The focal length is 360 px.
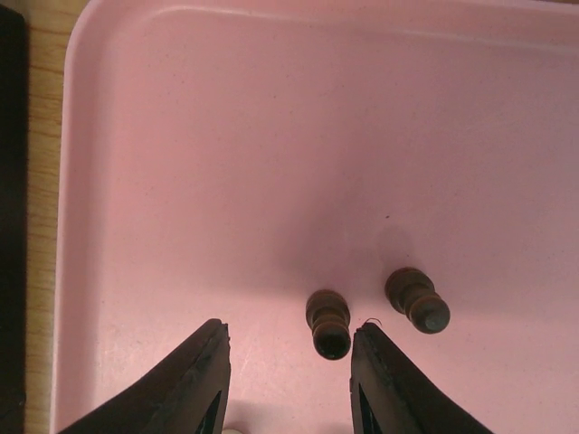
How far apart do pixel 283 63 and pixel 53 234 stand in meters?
0.10

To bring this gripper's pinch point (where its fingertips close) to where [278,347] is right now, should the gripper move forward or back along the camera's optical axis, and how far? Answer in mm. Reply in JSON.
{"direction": "forward", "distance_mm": 33}

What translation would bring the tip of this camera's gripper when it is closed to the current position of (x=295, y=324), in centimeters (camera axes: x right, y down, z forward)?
(0.1, 0.5, 3.2)

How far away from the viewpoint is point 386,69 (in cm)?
11.5

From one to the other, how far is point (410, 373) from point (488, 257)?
0.08 metres

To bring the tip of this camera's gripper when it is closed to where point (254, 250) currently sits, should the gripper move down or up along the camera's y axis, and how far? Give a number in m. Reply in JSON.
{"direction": "up", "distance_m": 0.022}

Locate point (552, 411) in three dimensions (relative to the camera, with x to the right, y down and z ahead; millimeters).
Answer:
(95, 71, 127)

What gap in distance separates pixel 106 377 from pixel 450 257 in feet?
0.44

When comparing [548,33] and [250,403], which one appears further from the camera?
[250,403]

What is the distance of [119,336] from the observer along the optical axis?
130 millimetres

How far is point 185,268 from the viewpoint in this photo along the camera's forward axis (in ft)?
0.41

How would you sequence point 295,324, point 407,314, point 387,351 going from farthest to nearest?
point 295,324 > point 407,314 > point 387,351

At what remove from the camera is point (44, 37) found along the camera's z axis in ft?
0.40

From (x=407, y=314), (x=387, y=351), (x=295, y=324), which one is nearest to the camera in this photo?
(x=387, y=351)

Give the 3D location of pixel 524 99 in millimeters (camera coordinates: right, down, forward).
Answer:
(77, -38, 115)

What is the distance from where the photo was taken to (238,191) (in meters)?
0.12

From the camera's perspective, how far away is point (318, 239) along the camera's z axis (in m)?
0.12

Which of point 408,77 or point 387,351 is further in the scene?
point 408,77

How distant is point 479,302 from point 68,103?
15.1 centimetres

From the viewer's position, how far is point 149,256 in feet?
0.41

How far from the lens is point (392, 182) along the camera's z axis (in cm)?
12.0

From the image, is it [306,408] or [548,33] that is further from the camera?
[306,408]

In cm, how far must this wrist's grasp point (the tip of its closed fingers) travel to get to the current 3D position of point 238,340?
4.1

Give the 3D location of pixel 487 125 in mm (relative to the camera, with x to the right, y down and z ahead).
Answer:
(65, -30, 116)

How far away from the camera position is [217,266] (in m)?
0.13

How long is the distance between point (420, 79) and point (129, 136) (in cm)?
10.0

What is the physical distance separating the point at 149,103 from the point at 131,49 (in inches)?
0.73
